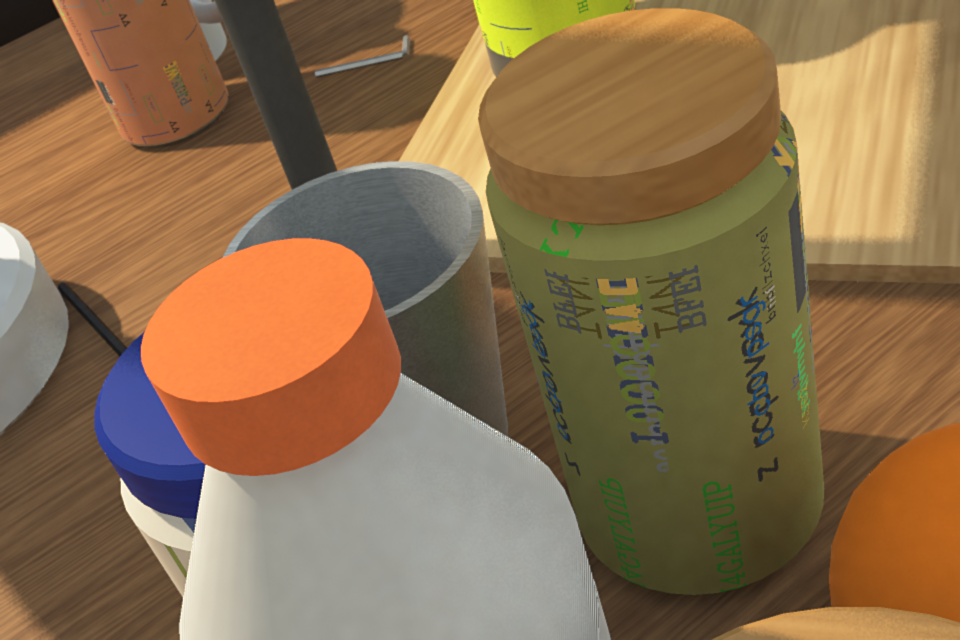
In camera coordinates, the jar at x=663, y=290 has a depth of 239 millimetres.
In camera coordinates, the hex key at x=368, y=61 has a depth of 564 millimetres.
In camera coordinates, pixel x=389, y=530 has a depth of 156 millimetres.
